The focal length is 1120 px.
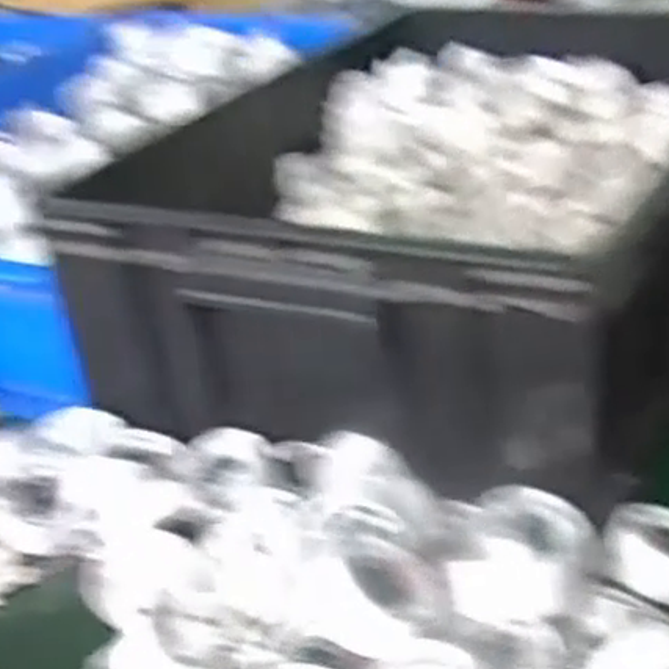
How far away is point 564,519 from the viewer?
55.3cm

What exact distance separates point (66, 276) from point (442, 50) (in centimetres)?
40.5

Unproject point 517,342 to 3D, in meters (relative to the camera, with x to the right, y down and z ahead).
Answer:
(0.089, 0.004, 0.539)

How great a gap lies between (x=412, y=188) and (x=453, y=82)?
0.294 feet

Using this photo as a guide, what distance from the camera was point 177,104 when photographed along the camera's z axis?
3.758 ft

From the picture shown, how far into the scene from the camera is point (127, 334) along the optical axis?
2.209ft

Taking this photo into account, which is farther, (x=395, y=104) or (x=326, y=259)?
(x=395, y=104)

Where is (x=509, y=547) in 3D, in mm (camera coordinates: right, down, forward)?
(80, 97, 500)

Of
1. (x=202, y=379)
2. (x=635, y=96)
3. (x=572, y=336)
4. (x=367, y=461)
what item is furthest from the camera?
(x=635, y=96)

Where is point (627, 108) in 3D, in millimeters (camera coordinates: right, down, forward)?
(224, -172, 862)

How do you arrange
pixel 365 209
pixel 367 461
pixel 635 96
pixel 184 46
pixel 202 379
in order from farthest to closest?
pixel 184 46 → pixel 635 96 → pixel 365 209 → pixel 202 379 → pixel 367 461

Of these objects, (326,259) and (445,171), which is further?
(445,171)

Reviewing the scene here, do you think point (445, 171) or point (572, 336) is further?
point (445, 171)

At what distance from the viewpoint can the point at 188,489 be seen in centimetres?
60.3

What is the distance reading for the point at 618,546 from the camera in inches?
20.95

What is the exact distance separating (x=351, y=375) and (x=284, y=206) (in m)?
0.26

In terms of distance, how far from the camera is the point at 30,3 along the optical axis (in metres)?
1.40

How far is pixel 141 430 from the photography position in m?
0.68

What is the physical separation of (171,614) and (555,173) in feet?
1.64

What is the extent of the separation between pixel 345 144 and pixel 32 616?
43.0cm

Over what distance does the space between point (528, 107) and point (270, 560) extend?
469 mm

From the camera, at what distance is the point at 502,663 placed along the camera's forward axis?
47.9cm

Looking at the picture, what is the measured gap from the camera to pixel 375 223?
772 mm
